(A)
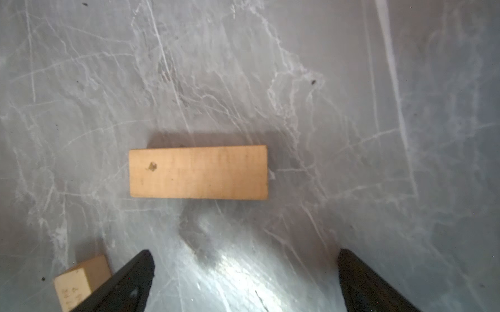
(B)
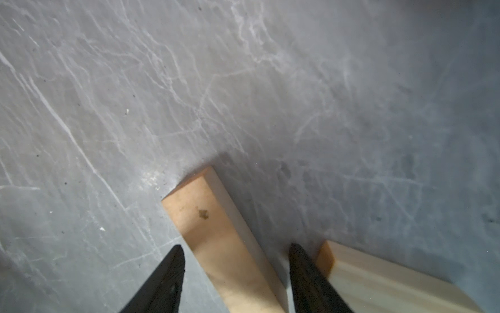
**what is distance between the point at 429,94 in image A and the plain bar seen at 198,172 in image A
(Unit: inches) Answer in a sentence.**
Between the point at 429,94 in image A and the plain bar seen at 198,172 in image A, the distance is 4.6 in.

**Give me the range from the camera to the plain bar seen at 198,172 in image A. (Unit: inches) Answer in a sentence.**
The plain bar seen at 198,172 in image A is at a depth of 3.8 in.

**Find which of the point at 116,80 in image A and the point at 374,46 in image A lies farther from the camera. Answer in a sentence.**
Of the point at 116,80 in image A and the point at 374,46 in image A, the more distant from the viewpoint is the point at 116,80 in image A.

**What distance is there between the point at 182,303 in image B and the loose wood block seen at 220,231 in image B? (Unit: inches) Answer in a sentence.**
The Euclidean distance from the point at 182,303 in image B to the loose wood block seen at 220,231 in image B measures 2.6 in.

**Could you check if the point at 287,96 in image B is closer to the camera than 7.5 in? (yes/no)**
yes

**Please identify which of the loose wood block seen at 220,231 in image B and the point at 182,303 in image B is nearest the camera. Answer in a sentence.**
Of the loose wood block seen at 220,231 in image B and the point at 182,303 in image B, the lower depth value goes to the loose wood block seen at 220,231 in image B.

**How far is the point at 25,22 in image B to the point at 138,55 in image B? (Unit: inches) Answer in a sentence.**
As the crow flies, the point at 25,22 in image B to the point at 138,55 in image B is 2.6 in.

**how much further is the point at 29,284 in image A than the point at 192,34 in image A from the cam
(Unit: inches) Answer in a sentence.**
Taking the point at 192,34 in image A as the reference, the point at 29,284 in image A is farther away by 1.1 in.

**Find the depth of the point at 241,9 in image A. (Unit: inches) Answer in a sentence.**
The camera sees the point at 241,9 in image A at a depth of 4.0 in.

